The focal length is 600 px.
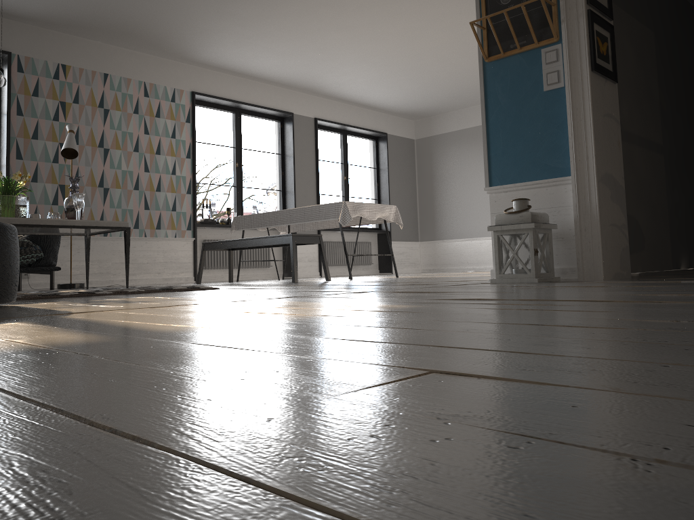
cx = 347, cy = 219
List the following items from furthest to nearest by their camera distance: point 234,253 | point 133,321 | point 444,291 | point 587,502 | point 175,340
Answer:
point 234,253, point 444,291, point 133,321, point 175,340, point 587,502

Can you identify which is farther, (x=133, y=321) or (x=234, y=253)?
(x=234, y=253)

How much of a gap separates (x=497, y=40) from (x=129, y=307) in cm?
277

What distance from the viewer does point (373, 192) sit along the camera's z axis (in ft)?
37.3

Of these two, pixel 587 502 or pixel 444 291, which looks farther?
pixel 444 291

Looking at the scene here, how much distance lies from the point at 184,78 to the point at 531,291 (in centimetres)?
696

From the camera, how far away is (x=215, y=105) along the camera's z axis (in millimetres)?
8772

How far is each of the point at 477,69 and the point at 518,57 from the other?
5384mm

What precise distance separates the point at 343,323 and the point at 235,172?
26.2ft

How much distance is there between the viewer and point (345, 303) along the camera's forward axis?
1.89 m

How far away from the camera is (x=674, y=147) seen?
5.92 m

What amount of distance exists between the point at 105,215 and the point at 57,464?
24.5 feet

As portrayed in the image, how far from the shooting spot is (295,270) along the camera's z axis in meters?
5.52

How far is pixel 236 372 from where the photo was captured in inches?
25.7

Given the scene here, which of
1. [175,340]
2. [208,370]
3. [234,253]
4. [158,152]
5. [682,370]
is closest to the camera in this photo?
[682,370]

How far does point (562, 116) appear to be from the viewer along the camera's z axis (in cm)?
349

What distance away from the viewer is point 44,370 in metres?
0.70

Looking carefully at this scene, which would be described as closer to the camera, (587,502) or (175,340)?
(587,502)

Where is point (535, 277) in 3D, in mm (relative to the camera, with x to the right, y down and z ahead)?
(1017, 314, 3229)

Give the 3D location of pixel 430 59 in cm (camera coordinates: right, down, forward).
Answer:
(116, -223, 840)

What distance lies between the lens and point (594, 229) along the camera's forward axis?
3313 millimetres

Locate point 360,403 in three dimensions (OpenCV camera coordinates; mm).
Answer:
(11, 147, 477)

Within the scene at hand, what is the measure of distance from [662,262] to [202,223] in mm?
5614
